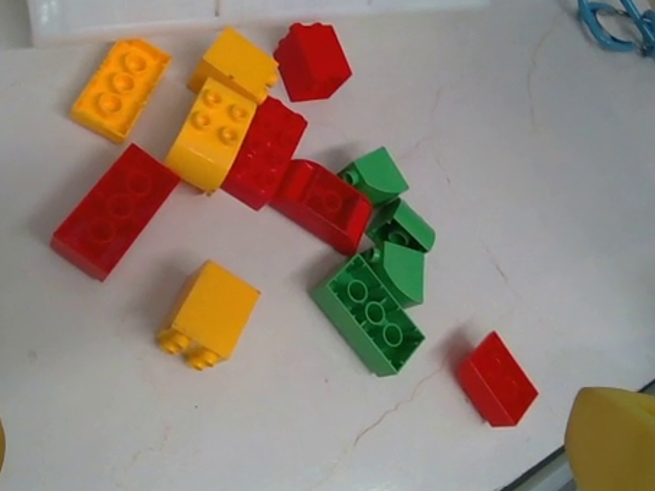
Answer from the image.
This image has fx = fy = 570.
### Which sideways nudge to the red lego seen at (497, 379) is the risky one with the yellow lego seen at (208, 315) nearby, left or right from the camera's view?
left

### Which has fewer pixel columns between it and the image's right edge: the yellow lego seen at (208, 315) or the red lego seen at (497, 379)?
the red lego

